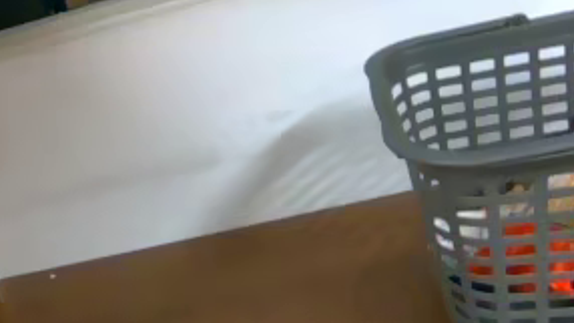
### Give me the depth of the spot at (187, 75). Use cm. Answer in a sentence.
The spot at (187, 75) is at a depth of 91.3 centimetres.

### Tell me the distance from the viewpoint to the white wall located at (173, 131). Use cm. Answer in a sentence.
The z-distance from the camera to the white wall located at (173, 131) is 94.6 centimetres.

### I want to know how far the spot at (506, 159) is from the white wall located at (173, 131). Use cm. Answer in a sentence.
Taking depth into account, the spot at (506, 159) and the white wall located at (173, 131) are 52.2 centimetres apart.

